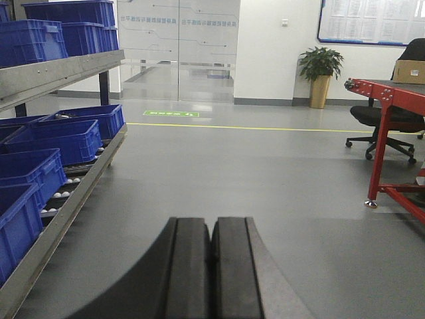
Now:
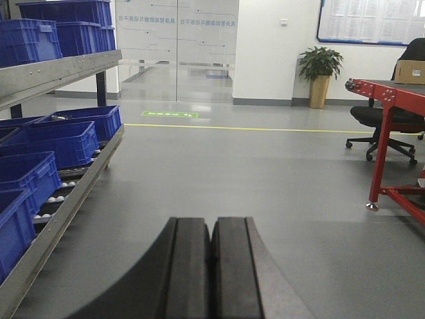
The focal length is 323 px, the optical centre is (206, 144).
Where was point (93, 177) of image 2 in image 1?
[97, 174]
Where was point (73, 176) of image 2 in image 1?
[78, 173]
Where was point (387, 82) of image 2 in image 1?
[386, 81]
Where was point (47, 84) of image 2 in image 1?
[53, 82]
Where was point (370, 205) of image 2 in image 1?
[368, 203]
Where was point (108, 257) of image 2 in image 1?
[112, 252]
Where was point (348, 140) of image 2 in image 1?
[348, 139]
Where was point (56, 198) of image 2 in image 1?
[61, 193]
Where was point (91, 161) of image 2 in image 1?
[95, 158]
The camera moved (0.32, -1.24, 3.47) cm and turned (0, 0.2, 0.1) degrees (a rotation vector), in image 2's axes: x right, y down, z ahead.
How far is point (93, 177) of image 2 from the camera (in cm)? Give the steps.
Same point in image 1: (97, 174)
Lens distortion: small
With the camera's turn undone = (97, 174) rotated by (0, -0.2, -0.1) degrees = (96, 174)
Disparity in x = 96 − 93 = 3 px, too small to triangulate
Estimated depth ≈ 164.0 cm
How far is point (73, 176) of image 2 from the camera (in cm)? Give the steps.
Same point in image 1: (78, 173)
Lens distortion: small
With the camera's turn undone = (78, 173) rotated by (0, -0.2, -0.1) degrees = (77, 173)
Disparity in x = 77 − 73 = 4 px, too small to triangulate
Estimated depth ≈ 158.8 cm
